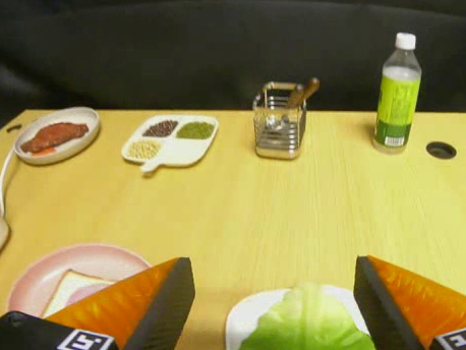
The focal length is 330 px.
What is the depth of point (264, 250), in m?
0.36
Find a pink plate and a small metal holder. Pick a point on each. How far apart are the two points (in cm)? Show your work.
Pink plate: at (106, 261), depth ≈ 31.3 cm
Small metal holder: at (278, 122), depth ≈ 51.6 cm
Gap in the image plane ≈ 26.7 cm
Depth gap = 51.6 − 31.3 = 20.3 cm
Total distance = √(gap in the image plane² + depth gap²) = √(26.7² + 20.3²) = 33.5 cm
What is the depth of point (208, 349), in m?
0.24
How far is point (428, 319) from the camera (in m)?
0.08
